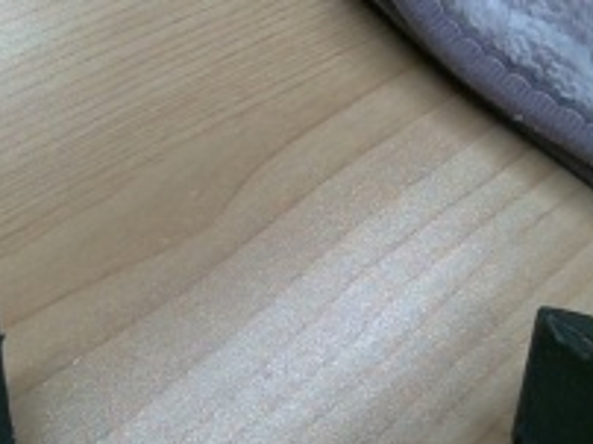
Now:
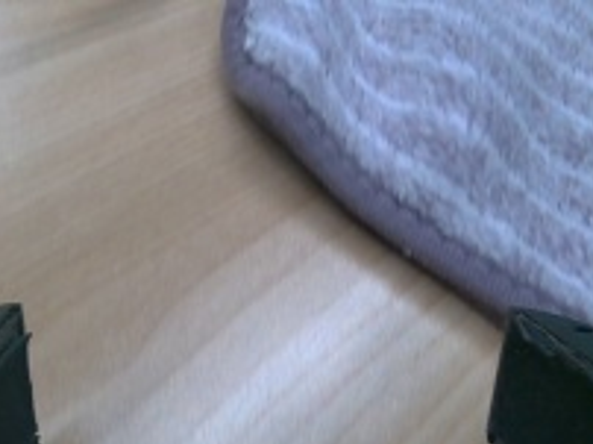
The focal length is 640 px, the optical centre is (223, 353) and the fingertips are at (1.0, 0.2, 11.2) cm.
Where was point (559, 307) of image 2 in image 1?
out of view
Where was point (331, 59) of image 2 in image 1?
out of view
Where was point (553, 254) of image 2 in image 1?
out of view
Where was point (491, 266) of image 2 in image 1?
out of view
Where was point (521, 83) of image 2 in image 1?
out of view
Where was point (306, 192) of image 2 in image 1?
[408, 56]
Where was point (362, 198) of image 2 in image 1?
[469, 60]
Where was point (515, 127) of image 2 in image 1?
out of view
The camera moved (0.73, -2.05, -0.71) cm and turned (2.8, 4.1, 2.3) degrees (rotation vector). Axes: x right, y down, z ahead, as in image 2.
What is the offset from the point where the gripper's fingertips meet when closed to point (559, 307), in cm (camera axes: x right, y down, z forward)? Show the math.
Match in image 1: out of view, so can't triangulate
Estimated depth ≈ 13.0 cm
Right of the camera = (x − centre x) × depth / focal length = (559 − 223) × 13.0 / 640 = 6.8 cm
Down from the camera = (y − centre y) × depth / focal length = (307 − 353) × 13.0 / 640 = -0.9 cm
From the fingertips = (right, down, depth) − fingertips = (6.8, -0.9, 13.0) − (1.0, 0.2, 11.2) = (5.8, -1.1, 1.8) cm
Is that point where the fingertips would close? no
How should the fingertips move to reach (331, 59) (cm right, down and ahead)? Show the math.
Match in image 1: out of view, so can't triangulate
Estimated depth ≈ 15.3 cm
Right of the camera = (x − centre x) × depth / focal length = (331 − 223) × 15.3 / 640 = 2.6 cm
Down from the camera = (y − centre y) × depth / focal length = (59 − 353) × 15.3 / 640 = -7.0 cm
From the fingertips = (right, down, depth) − fingertips = (2.6, -7.0, 15.3) − (1.0, 0.2, 11.2) = (1.6, -7.2, 4.1) cm
Is that point where the fingertips would close? no
